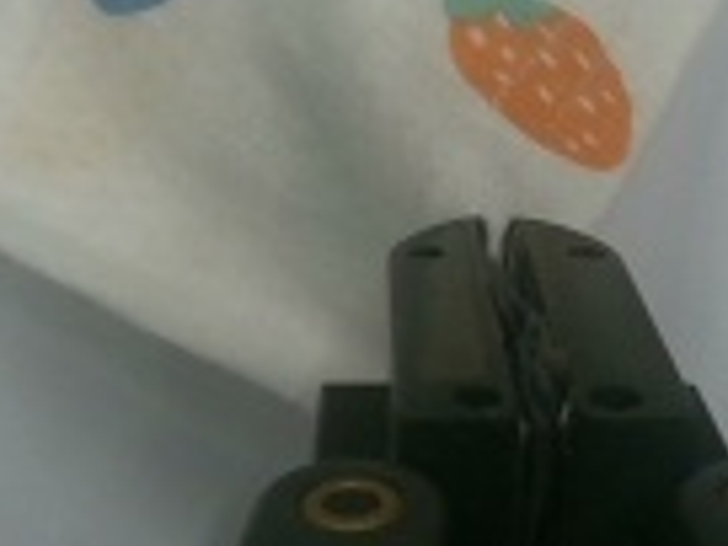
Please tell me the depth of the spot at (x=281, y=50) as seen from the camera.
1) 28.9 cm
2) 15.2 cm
2)
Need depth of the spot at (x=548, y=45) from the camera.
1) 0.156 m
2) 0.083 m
1)
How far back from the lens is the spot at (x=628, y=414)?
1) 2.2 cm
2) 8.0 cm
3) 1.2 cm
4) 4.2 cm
2)
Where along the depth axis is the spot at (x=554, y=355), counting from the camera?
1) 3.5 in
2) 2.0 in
1)
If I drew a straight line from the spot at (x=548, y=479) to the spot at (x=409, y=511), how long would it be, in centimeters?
1.4 cm.
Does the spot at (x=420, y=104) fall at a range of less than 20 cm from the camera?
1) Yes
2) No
1)
